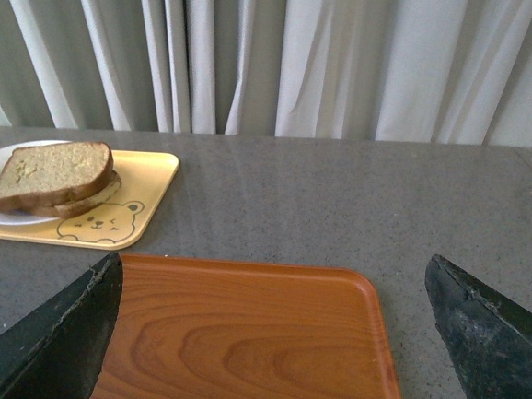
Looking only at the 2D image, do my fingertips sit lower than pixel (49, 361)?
No.
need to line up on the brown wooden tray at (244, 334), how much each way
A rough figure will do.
Left: 1 cm, down: 23 cm.
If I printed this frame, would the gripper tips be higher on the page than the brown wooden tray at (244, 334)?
Yes.
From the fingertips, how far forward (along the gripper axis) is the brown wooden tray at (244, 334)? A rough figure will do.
Approx. 15 cm.
